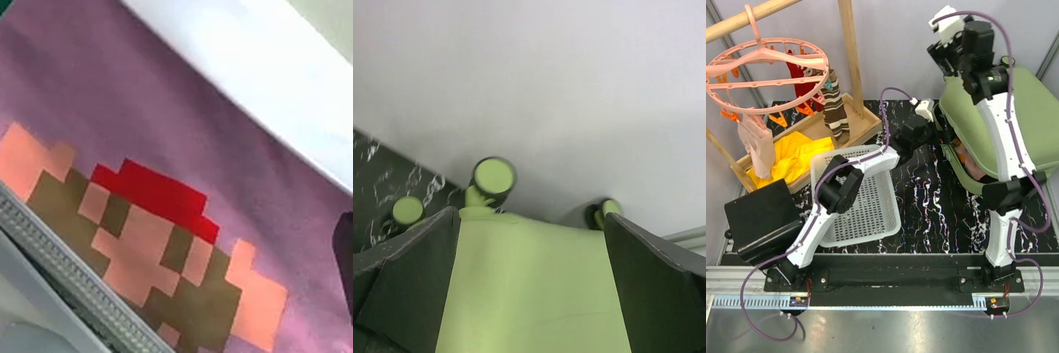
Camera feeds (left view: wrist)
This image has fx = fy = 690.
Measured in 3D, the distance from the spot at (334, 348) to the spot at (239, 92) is 11 centimetres.
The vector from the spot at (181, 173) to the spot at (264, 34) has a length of 10 centimetres.
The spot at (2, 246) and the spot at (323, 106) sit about 7 centimetres from each other.
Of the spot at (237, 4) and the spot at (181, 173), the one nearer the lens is the spot at (237, 4).
